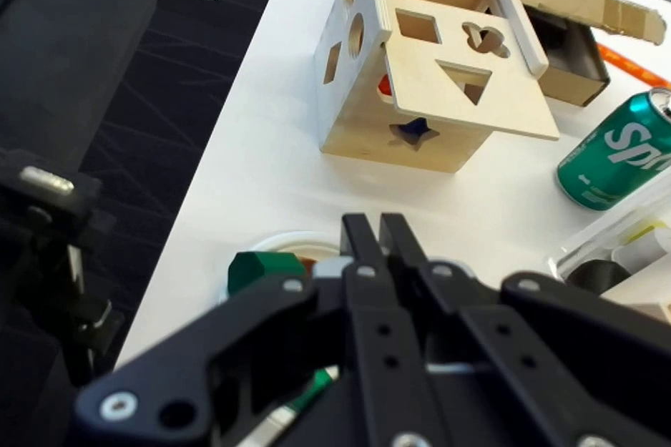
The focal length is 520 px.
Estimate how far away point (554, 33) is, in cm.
66.2
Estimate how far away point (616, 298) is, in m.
0.373
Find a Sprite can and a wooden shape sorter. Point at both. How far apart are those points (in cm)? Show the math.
Sprite can: pixel (649, 131), depth ≈ 45.9 cm
Wooden shape sorter: pixel (426, 27), depth ≈ 43.6 cm
Difference across the image ≈ 21.7 cm
Depth difference = 45.9 − 43.6 = 2.3 cm
Distance = √(difference across the image² + depth difference²) = √(21.7² + 2.3²) = 21.8 cm
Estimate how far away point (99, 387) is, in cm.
9.0
